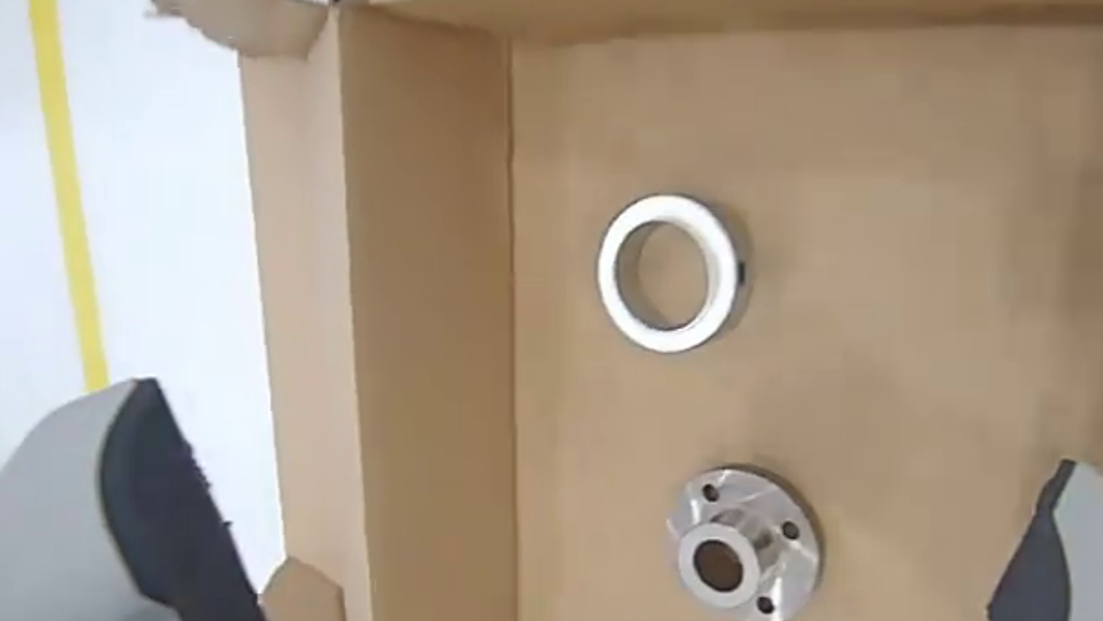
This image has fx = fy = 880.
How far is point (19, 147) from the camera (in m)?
1.722
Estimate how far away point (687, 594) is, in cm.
31.9
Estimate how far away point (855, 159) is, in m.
0.248
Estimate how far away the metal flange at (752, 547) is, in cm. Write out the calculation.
Real span ≈ 4.9 cm
Edge pixels: (671, 547), (822, 547)
Apparent span = 822 − 671 = 151 px
Depth = focal length × real span ÷ apparent span = 880 × 4.9 ÷ 151 = 28.6 cm
